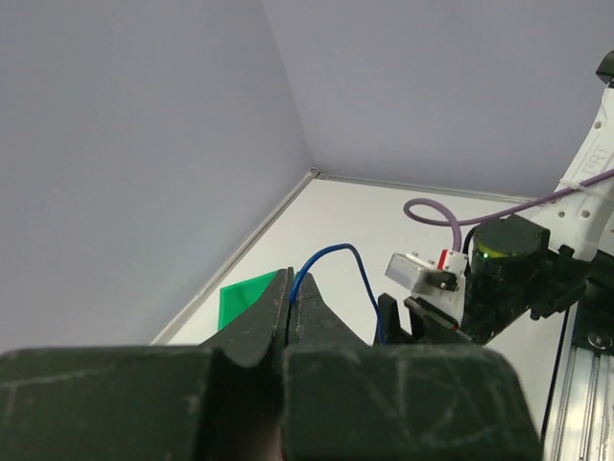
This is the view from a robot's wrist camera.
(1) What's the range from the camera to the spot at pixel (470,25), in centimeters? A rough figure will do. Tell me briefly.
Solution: The spot at pixel (470,25) sits 72 cm from the camera.
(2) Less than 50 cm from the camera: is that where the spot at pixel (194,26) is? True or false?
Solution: false
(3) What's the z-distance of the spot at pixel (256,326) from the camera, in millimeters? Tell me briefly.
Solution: The z-distance from the camera to the spot at pixel (256,326) is 89 mm.
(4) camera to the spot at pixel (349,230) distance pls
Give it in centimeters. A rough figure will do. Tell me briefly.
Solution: The spot at pixel (349,230) is at a depth of 93 cm.
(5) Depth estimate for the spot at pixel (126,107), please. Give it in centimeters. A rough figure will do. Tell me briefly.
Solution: In camera coordinates, the spot at pixel (126,107) has a depth of 69 cm.
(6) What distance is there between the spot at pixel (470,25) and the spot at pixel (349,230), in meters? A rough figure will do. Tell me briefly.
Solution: The spot at pixel (470,25) and the spot at pixel (349,230) are 0.50 m apart.
